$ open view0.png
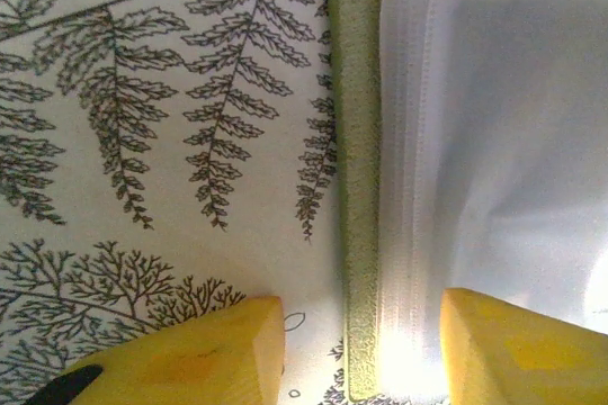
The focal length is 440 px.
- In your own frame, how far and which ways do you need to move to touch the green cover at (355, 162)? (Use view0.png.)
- Left by 0.1 centimeters, up by 3.1 centimeters, forward by 0.9 centimeters
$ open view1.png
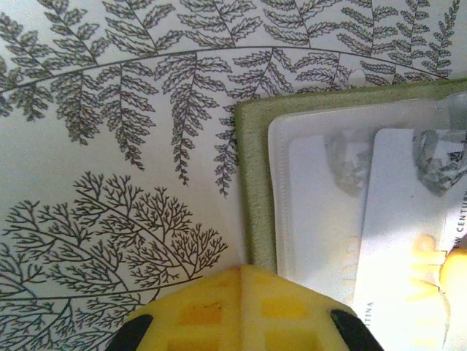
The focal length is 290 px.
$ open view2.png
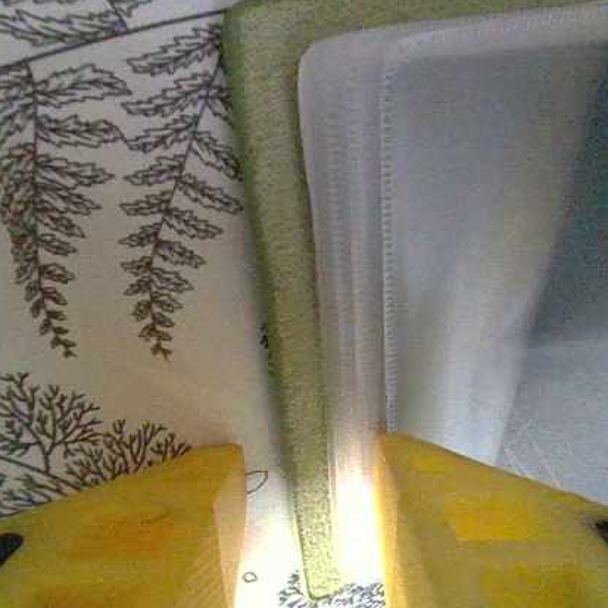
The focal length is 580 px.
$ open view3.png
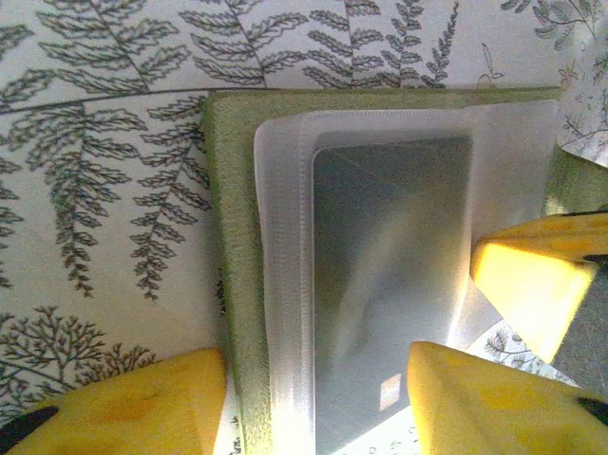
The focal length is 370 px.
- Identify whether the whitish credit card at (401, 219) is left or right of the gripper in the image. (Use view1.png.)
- Right
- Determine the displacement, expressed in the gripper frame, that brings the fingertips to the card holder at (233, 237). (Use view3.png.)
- Left by 1.8 centimeters, up by 3.4 centimeters, forward by 0.3 centimeters
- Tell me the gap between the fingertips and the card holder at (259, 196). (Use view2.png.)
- 4.6 centimeters
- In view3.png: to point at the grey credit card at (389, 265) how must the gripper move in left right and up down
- Right by 2.3 centimeters, up by 1.3 centimeters
